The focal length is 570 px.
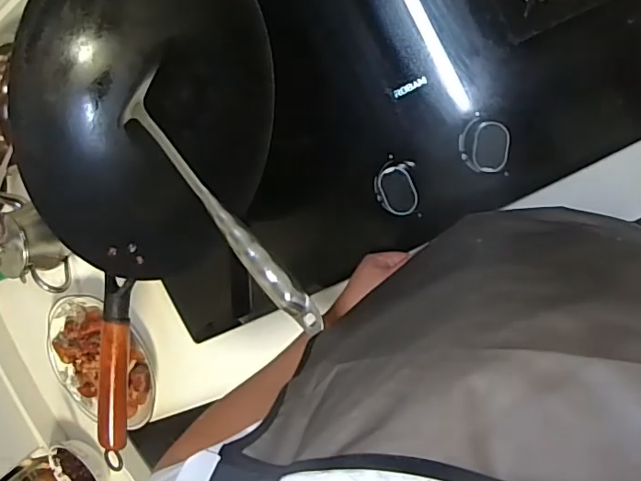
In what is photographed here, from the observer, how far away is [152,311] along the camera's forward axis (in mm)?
717

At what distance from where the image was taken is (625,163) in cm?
49.9

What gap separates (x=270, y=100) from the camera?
43.4 centimetres

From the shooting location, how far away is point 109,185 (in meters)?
0.521

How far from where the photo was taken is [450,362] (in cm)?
25.0

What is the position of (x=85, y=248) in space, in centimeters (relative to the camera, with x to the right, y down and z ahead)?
(-24.0, 1.4, 54.0)

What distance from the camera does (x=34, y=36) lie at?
1.738ft

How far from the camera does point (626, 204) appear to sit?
486 mm

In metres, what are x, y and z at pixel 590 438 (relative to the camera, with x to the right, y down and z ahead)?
(0.103, 0.084, 0.201)

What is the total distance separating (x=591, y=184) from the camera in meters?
0.501

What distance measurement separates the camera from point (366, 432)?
23.5 centimetres
